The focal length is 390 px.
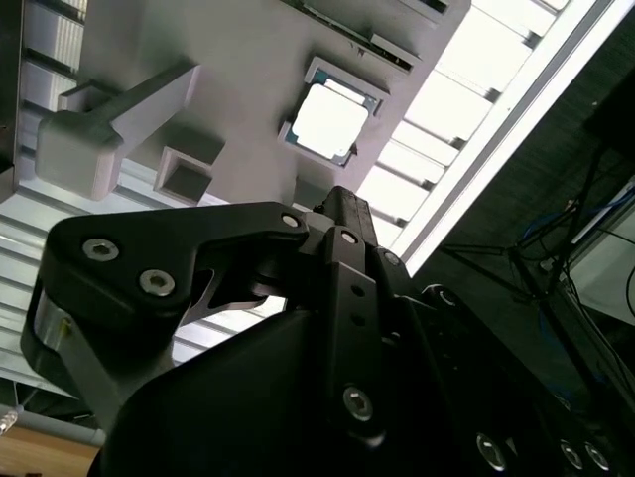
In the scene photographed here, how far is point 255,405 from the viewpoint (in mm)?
64

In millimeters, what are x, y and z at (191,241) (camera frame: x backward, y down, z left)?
(-91, 2, 29)

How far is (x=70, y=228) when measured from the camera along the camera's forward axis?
7.8 cm

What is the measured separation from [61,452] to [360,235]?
3.168ft

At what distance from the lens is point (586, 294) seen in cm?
127.0

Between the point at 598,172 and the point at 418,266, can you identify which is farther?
the point at 598,172

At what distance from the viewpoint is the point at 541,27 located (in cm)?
25.1

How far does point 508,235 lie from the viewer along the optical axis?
132.9 centimetres

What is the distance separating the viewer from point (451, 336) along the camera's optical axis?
0.096m

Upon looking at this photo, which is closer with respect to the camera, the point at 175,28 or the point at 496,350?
the point at 496,350

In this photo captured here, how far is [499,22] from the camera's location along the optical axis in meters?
0.250

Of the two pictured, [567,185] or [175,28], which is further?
[567,185]

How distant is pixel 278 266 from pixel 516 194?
4.311ft

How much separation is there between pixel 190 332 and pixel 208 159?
0.229m

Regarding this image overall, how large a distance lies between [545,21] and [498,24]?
29mm

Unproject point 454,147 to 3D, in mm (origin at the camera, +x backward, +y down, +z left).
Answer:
(-299, -67, -106)

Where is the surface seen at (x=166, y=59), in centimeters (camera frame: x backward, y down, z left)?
(-26.5, -12.0, 10.2)

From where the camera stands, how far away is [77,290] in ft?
0.234

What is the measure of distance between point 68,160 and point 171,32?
143 millimetres

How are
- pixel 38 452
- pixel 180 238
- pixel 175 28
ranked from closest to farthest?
pixel 180 238 < pixel 175 28 < pixel 38 452

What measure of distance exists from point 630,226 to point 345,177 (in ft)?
3.936

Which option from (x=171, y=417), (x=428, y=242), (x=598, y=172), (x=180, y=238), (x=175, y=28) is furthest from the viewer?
(x=598, y=172)

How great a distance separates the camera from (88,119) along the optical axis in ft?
0.526
